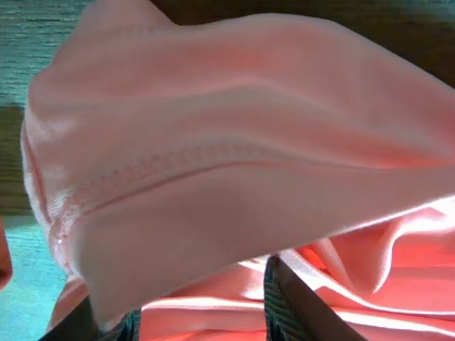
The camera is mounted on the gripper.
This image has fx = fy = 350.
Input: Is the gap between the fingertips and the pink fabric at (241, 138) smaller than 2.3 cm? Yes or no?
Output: no
